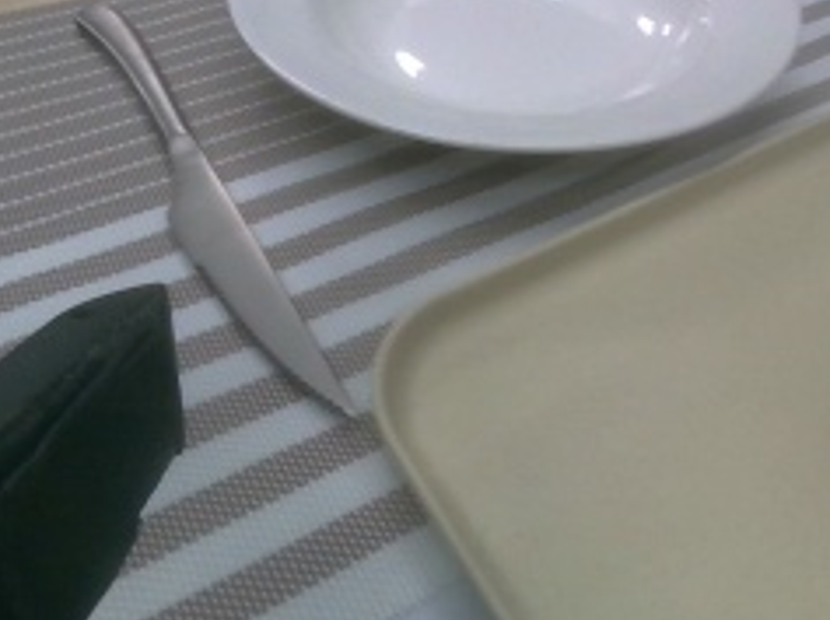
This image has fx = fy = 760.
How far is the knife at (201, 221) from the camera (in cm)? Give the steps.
Physical size ≈ 2.1 cm
Edges: (177, 237), (233, 202)
Size in pixels = √((233 - 177)² + (237 - 202)²) = 66 px
Depth = focal length · physical size / size in pixels = 760 · 2.1 / 66 = 24.2 cm
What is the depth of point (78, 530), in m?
0.07
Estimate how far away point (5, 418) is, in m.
0.06
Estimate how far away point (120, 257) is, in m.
0.23
